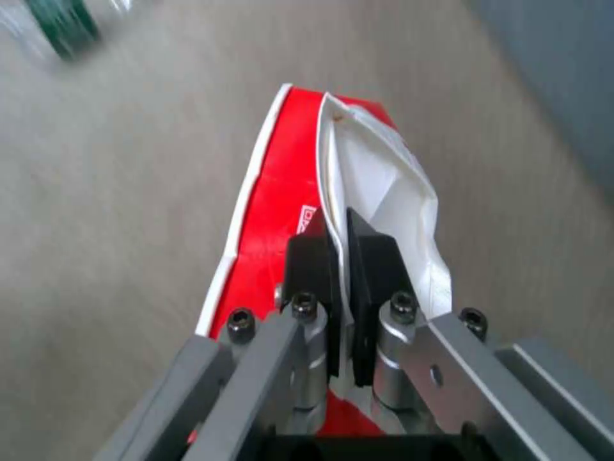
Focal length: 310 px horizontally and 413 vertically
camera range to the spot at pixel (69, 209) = 29 cm
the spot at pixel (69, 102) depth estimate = 34 cm
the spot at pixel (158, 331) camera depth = 23 cm
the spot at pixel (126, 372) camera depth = 22 cm
